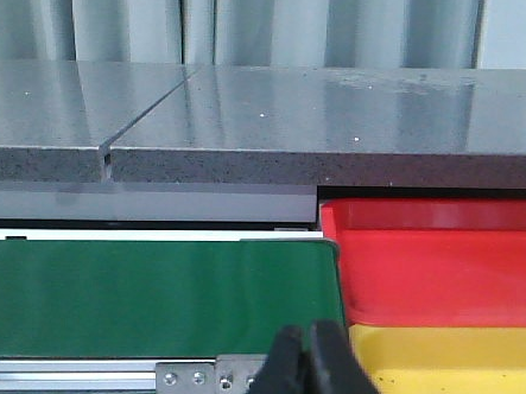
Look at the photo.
Query: What's the range from the camera to the green conveyor belt?
Result: Roughly 378 mm
Query: Is the target, the green conveyor belt, left or right of where the fingers are?
Result: Left
